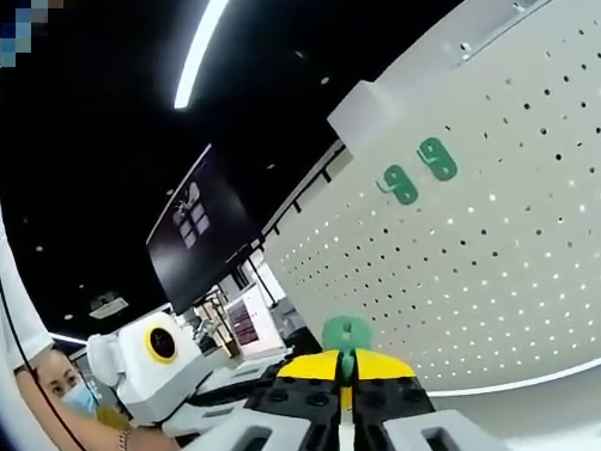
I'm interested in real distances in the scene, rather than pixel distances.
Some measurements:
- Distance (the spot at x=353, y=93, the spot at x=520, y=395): 122.6 in
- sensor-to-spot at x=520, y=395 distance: 6.7 in
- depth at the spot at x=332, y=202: 13.1 in
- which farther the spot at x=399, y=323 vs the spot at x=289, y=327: the spot at x=289, y=327
